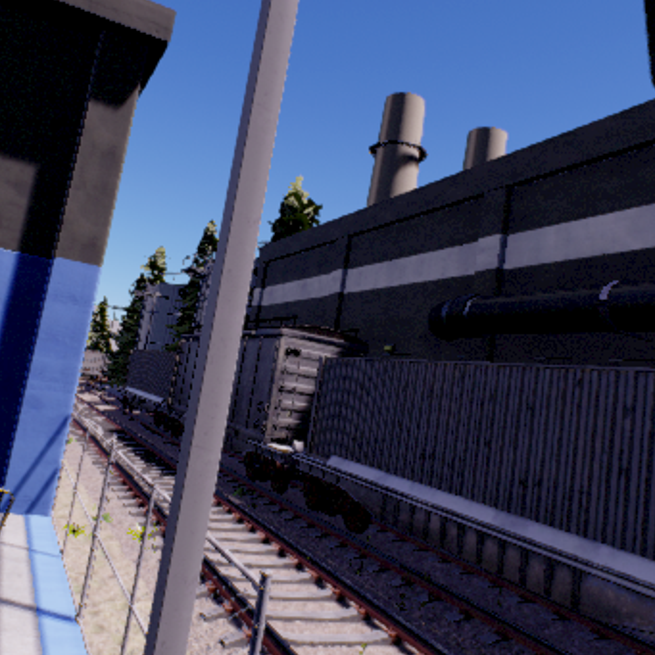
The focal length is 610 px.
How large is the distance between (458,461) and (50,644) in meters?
7.25

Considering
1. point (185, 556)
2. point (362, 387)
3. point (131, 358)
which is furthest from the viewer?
point (131, 358)

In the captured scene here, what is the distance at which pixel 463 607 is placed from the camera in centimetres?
1048

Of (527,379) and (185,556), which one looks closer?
(185,556)

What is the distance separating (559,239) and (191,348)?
15.7 m

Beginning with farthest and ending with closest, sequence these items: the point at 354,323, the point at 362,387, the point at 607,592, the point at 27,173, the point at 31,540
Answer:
1. the point at 354,323
2. the point at 362,387
3. the point at 27,173
4. the point at 31,540
5. the point at 607,592

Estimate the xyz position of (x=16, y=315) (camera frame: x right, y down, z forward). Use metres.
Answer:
(-6.34, -0.25, 11.95)

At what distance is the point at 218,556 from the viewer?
11089mm

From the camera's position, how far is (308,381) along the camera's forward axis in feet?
61.0

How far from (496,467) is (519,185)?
33.8ft

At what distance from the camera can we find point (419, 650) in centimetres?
820

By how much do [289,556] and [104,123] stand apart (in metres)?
9.53

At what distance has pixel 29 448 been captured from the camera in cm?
1159

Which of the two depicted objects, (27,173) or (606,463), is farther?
(27,173)

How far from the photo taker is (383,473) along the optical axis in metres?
13.2

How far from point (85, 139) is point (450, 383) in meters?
8.84

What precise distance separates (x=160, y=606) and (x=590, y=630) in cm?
970

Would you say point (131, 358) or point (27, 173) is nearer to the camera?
point (27, 173)

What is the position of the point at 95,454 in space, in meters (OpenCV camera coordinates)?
(-7.62, 4.10, 19.59)

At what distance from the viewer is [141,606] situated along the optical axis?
8.37 m

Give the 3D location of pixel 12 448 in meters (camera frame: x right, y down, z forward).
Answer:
(-6.10, 2.32, 11.45)

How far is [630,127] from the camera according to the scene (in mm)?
14982

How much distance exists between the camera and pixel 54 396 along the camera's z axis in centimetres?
1183
